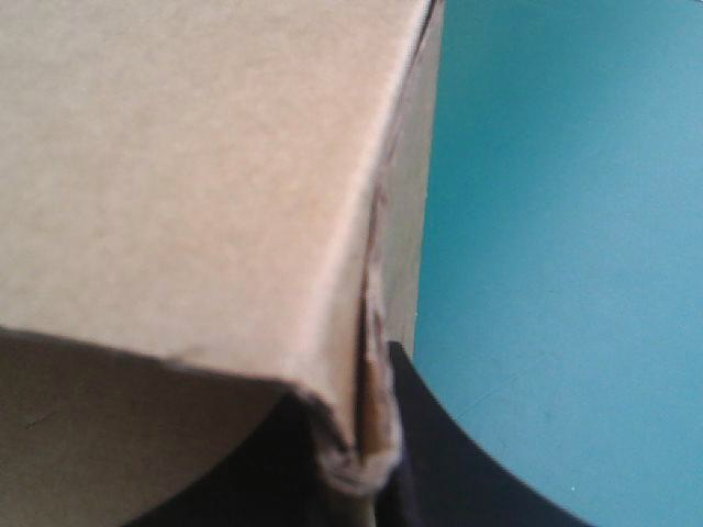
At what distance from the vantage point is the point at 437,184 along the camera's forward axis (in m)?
0.31

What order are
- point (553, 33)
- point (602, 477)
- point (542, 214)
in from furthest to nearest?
point (553, 33), point (542, 214), point (602, 477)

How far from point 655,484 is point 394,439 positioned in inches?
7.25

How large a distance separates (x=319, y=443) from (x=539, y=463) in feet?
0.57

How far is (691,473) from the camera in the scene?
0.21m

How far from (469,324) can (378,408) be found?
0.578ft

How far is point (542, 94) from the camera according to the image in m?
0.34

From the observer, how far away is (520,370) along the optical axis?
0.796 ft

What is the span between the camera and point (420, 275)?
0.28 metres

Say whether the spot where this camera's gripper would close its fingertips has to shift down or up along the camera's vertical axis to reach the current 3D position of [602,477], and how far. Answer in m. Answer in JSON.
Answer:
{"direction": "down", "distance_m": 0.062}

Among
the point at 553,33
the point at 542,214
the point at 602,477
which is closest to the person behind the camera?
the point at 602,477

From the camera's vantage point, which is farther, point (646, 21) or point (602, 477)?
point (646, 21)

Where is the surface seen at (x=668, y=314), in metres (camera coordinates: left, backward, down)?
(-0.145, -0.250, 0.035)

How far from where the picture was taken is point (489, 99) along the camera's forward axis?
0.34 metres

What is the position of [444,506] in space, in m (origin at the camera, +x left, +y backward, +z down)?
(-0.011, -0.063, 0.031)

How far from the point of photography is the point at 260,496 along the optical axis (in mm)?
64

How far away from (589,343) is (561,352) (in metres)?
0.01

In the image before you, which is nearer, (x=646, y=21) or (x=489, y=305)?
(x=489, y=305)

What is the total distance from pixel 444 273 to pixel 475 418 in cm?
7.3

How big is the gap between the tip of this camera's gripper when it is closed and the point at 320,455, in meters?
0.05

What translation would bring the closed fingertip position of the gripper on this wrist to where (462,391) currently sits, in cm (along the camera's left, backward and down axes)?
(-4.8, -11.8, 3.6)

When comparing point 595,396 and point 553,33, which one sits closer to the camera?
point 595,396

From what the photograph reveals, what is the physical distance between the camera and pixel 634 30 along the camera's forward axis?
0.36 meters

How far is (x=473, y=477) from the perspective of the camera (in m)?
0.07

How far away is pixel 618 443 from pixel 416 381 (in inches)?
6.52

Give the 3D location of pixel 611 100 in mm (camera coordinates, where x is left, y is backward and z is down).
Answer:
(-157, -330, -83)

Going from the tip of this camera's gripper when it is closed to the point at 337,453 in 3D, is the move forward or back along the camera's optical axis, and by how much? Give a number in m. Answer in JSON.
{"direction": "back", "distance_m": 0.044}
